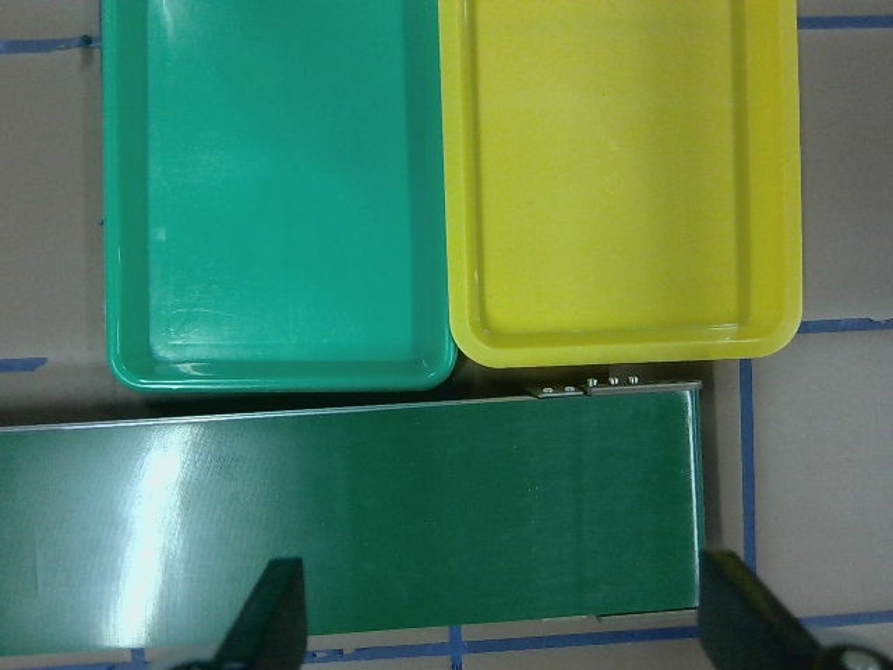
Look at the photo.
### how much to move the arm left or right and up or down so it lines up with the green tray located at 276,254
14.5 cm left / 8.8 cm up

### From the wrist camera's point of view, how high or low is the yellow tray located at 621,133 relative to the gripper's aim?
18.3 cm up

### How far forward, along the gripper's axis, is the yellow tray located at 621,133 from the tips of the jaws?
about 36.1 cm

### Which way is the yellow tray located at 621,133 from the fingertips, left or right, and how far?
12.1 cm right

